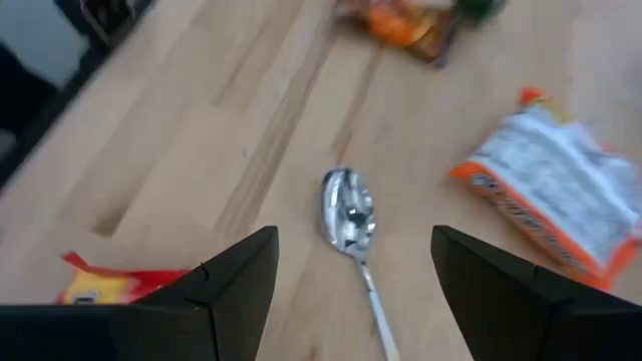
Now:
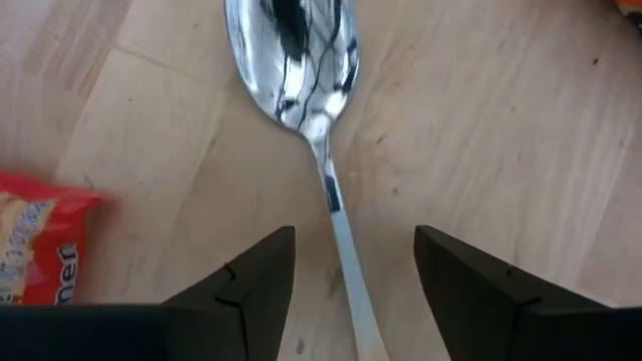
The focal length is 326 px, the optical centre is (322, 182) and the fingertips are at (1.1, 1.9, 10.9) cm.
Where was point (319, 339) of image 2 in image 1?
out of view
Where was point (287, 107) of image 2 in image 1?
[348, 244]
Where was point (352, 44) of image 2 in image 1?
[370, 211]
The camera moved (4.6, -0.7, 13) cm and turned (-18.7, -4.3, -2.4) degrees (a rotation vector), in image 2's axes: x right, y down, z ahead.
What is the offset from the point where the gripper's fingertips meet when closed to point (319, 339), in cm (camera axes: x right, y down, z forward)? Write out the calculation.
Same point in image 1: out of view, so can't triangulate
Depth ≈ 11.1 cm
Right of the camera = (x − centre x) × depth / focal length = (319 − 322) × 11.1 / 326 = -0.1 cm
Down from the camera = (y − centre y) × depth / focal length = (339 − 182) × 11.1 / 326 = 5.3 cm
Offset = (right, down, depth) − fingertips = (-0.1, 5.3, 11.1) − (1.1, 1.9, 10.9) = (-1.2, 3.4, 0.2) cm
Between the fingers? no
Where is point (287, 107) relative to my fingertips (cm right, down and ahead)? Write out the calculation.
Same point in image 1: (348, 244)
Lens distortion: small
With the camera's turn undone = (348, 244) rotated by (18.7, 4.3, 2.4) degrees = (372, 138)
Shift in x = 372 − 287 = 85 px
Pixels from centre = 372 − 322 = 50 px
Depth = (focal length × move right − pixels from centre × move ahead) / shift = (326 × 4.6 − 50 × 13) / 85 = (1499.6 − 650) / 85 = 849.6 / 85 = 10.0 cm
Right of the camera = (x − centre x) × depth / focal length = (287 − 322) × 10.0 / 326 = -1.1 cm
Down from the camera = (y − centre y) × depth / focal length = (107 − 182) × 10.0 / 326 = -2.3 cm
Offset = (right, down, depth) − fingertips = (-1.1, -2.3, 10.0) − (1.1, 1.9, 10.9) = (-2.2, -4.2, -0.9) cm
Between the fingers? no
